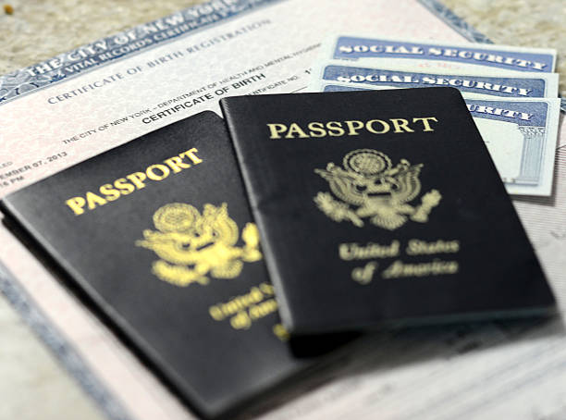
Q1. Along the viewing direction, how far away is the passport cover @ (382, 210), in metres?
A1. 0.339 metres.

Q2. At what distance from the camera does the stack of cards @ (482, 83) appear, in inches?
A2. 16.1 inches.

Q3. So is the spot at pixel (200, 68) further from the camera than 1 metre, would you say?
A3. Nope.

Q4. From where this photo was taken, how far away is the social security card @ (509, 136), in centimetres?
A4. 38.5 centimetres.

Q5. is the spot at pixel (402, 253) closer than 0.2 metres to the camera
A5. Nope.

